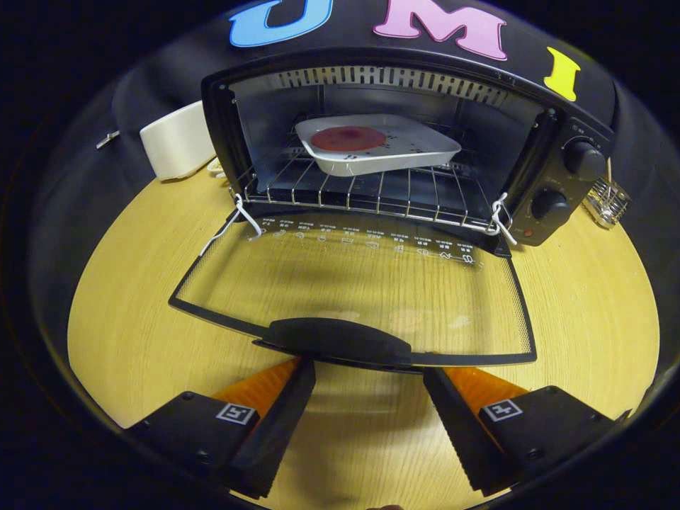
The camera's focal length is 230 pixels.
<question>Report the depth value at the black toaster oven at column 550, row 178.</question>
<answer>~11.1 centimeters</answer>
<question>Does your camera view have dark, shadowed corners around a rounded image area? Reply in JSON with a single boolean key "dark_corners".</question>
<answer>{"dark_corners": true}</answer>
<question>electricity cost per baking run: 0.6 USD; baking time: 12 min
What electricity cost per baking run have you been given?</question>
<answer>The electricity cost per baking run is 0.6 USD.</answer>
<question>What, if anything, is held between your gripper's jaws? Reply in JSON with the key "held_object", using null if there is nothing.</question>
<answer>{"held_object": null}</answer>
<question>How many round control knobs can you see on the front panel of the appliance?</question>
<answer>I can see two round knobs on the front panel.</answer>
